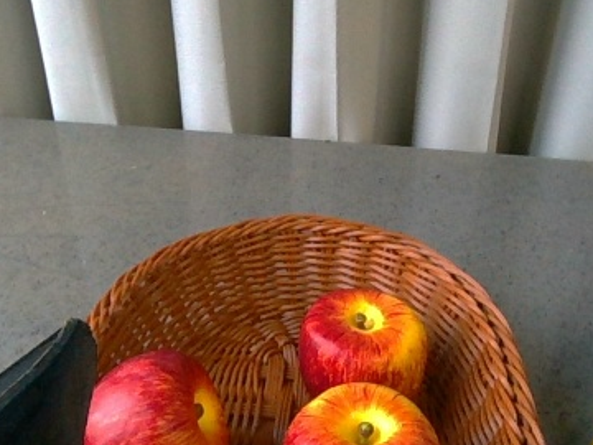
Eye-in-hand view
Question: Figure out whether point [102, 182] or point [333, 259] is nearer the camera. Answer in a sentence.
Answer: Between point [333, 259] and point [102, 182], the lens is nearest to point [333, 259].

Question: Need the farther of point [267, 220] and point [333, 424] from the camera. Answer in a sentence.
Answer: Measured from the camera, the farther of point [267, 220] and point [333, 424] is point [267, 220].

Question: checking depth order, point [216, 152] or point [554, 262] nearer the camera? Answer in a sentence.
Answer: Checking point [216, 152] against point [554, 262], the one with less depth is point [554, 262].

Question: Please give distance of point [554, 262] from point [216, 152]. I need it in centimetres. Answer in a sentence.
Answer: The vector from point [554, 262] to point [216, 152] has a length of 34.4 cm.

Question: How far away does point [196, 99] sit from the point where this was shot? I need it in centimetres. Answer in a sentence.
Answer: Looking through the camera, point [196, 99] is about 69.6 cm away.

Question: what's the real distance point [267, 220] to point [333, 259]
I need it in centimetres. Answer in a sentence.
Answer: Taking depth into account, point [267, 220] and point [333, 259] are 5.1 cm apart.

